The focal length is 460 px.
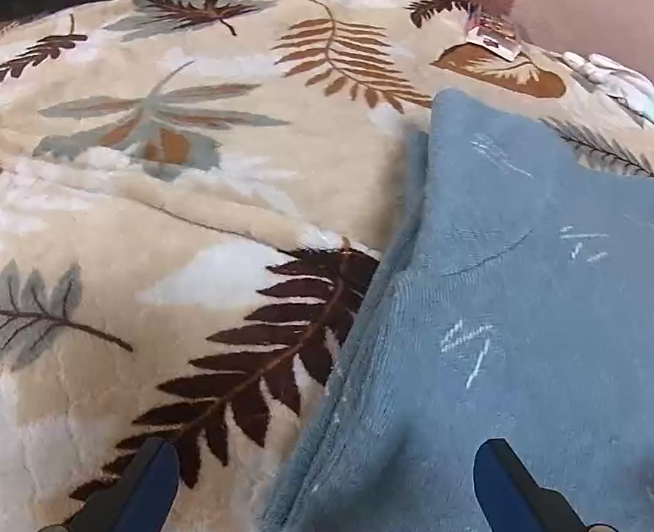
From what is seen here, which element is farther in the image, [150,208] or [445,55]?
[445,55]

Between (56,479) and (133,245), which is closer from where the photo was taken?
(56,479)

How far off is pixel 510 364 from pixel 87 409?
17.9cm

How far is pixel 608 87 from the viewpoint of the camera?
0.475 m

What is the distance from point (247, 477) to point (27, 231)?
0.182 metres

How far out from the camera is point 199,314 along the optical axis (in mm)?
209

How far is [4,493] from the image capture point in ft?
0.474

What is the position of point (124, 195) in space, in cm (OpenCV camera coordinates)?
(-11.4, -4.2, 23.8)

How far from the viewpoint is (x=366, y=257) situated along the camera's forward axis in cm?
23.2

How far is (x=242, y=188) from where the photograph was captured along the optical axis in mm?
256

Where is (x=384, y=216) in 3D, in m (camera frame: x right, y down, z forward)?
(0.034, -0.030, 0.271)

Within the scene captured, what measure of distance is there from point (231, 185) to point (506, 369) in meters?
0.175

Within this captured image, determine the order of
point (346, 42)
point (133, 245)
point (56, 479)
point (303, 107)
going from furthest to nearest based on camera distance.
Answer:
point (346, 42), point (303, 107), point (133, 245), point (56, 479)

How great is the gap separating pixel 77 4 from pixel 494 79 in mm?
449

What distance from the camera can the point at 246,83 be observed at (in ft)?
1.080

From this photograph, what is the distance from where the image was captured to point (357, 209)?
0.883ft

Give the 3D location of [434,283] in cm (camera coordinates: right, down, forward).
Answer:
(4.2, 0.7, 17.7)

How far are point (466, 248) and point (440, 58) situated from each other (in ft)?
0.998

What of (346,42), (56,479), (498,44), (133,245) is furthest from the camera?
(498,44)

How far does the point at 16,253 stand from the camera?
210 mm

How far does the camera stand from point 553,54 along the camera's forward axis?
1.658ft

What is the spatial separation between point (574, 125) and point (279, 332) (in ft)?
1.217

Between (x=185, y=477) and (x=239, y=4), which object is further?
(x=239, y=4)
